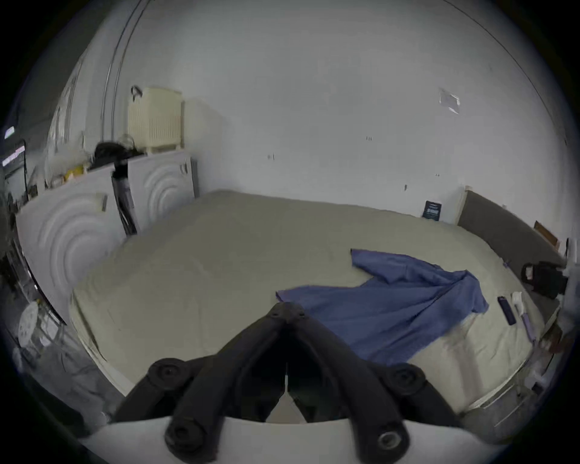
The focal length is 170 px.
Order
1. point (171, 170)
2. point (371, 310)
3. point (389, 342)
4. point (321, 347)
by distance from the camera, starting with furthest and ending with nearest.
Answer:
point (171, 170)
point (371, 310)
point (389, 342)
point (321, 347)

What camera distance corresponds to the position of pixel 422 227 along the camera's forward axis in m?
0.847

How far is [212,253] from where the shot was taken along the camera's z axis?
0.513m

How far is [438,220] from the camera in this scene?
1070 millimetres

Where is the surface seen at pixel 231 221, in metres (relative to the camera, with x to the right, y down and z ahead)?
(-0.258, -0.049, 0.726)

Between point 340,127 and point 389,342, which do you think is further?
point 340,127

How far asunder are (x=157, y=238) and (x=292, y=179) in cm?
88.9

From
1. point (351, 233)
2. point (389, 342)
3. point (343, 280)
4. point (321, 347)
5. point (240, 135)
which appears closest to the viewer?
point (321, 347)

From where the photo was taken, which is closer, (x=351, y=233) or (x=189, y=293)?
(x=189, y=293)

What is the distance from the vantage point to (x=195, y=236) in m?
0.596

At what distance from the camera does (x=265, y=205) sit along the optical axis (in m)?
0.943

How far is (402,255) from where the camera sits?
1.678ft

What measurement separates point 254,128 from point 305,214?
0.713 metres

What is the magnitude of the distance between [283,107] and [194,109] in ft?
2.323

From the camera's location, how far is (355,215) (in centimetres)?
91.7

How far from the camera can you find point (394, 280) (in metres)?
0.423

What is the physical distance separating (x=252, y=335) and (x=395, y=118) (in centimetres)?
132.1

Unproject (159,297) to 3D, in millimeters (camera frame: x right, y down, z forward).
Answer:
(-328, 163, 330)

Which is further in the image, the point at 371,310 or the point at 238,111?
the point at 238,111

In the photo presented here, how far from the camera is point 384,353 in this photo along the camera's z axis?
0.250 metres

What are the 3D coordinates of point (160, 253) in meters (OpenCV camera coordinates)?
(-0.450, 0.072, 0.480)

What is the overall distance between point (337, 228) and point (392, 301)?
42.6 cm

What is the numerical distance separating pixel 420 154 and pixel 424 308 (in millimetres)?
1102
